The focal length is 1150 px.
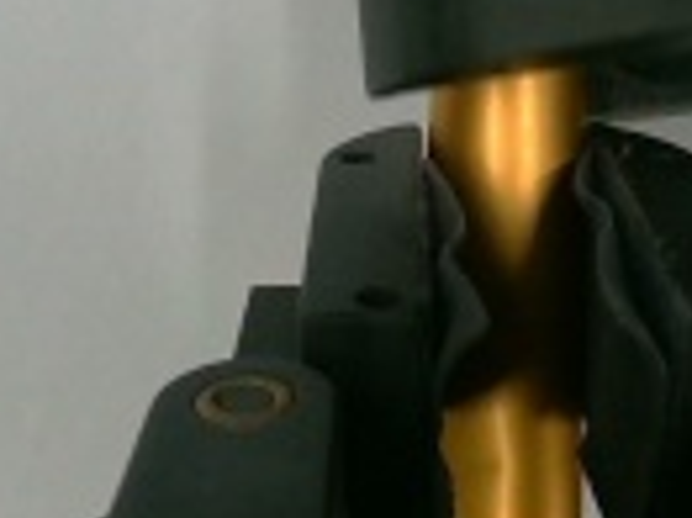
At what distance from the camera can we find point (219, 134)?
0.485 feet

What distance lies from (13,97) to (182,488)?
0.093 meters

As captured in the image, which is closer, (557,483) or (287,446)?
(287,446)

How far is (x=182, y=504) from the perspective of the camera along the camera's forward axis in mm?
68

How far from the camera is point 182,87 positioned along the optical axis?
14.7 centimetres

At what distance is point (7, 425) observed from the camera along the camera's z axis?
0.522 ft

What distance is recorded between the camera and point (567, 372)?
98 mm

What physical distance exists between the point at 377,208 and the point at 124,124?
6.2 cm

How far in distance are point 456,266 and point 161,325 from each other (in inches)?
2.70

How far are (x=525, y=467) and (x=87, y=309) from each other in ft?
0.250

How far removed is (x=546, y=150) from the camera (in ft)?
0.320

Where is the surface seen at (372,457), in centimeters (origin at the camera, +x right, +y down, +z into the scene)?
(0.2, 1.4, 8.3)

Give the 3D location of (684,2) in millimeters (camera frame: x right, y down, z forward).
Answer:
(21, -16, 68)

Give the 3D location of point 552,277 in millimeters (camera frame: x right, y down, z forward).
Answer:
(18, 2, 98)

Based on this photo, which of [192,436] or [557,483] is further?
[557,483]

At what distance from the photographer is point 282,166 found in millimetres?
148

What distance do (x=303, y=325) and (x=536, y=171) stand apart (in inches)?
1.08

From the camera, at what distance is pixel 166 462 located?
7.1cm

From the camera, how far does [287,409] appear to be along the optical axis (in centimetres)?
7.6
